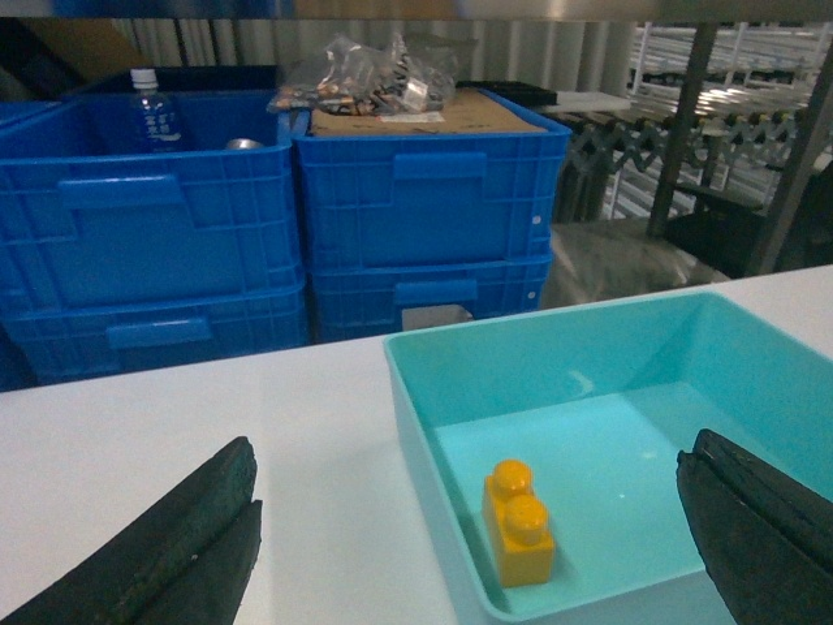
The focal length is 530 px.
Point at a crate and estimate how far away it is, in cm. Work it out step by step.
Position in the image: (437, 198)
Opposite edges: (304, 189), (557, 173)
Apparent size = √((557 - 304)² + (189 - 173)²) = 254 px
Real size ≈ 30.0 cm
Depth = focal length · real size / apparent size = 530 · 30.0 / 254 = 62.6 cm
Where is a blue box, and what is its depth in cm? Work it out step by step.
Position in the image: (359, 305)
Opposite edges: (314, 306), (540, 290)
Apparent size = √((540 - 314)² + (306 - 290)²) = 227 px
Real size ≈ 30.1 cm
Depth = focal length · real size / apparent size = 530 · 30.1 / 227 = 70.3 cm
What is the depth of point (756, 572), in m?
0.080
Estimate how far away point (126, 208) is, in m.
0.511
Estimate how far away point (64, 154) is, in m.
0.708
